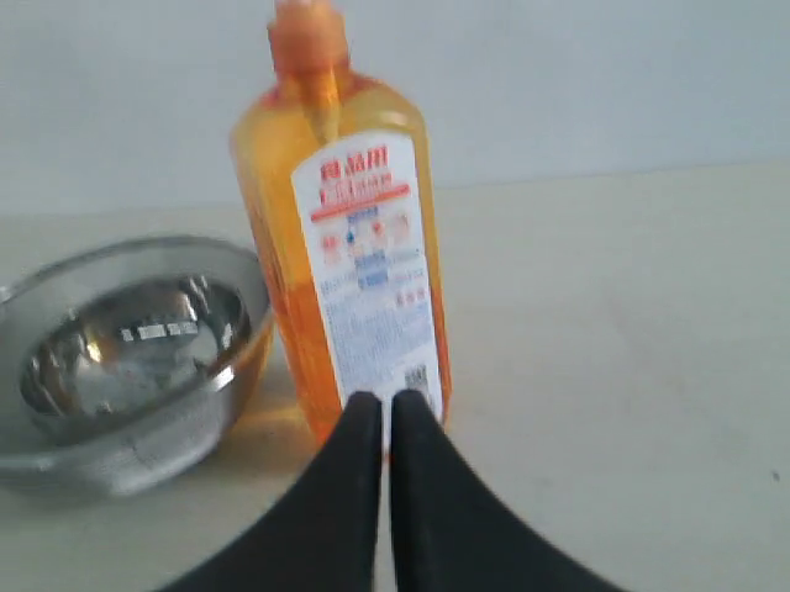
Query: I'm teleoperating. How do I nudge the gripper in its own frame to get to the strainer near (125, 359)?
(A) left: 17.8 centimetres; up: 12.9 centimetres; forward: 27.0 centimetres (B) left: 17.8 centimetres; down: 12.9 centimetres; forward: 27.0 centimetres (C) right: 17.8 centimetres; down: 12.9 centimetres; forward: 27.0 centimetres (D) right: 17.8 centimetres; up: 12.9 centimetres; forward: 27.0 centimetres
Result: (B)
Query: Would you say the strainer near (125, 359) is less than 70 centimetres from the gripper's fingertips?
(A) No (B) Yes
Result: (B)
